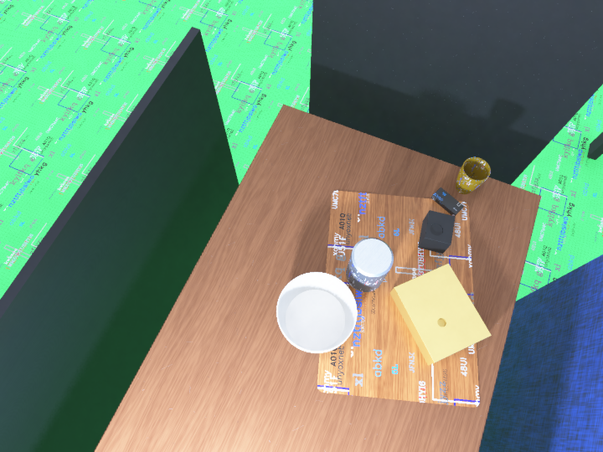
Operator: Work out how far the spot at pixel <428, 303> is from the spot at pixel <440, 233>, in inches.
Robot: 6
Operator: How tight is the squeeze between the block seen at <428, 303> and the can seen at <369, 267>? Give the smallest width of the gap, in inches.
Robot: 1
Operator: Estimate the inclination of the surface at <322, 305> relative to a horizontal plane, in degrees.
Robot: 0
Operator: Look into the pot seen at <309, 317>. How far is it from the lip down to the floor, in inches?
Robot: 3
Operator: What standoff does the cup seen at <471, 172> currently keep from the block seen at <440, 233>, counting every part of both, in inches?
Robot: 3
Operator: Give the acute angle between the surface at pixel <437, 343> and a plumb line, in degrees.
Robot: 90
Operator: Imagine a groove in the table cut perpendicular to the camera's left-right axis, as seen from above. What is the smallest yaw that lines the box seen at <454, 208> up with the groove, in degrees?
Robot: 45
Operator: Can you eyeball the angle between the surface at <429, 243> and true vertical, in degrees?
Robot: 0
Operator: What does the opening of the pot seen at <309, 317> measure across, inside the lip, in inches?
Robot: 5
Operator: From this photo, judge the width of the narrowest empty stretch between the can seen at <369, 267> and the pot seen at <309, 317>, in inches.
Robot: 1
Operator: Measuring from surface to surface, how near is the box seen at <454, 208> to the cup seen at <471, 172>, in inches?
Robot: 1
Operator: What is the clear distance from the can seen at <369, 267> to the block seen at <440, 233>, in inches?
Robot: 3
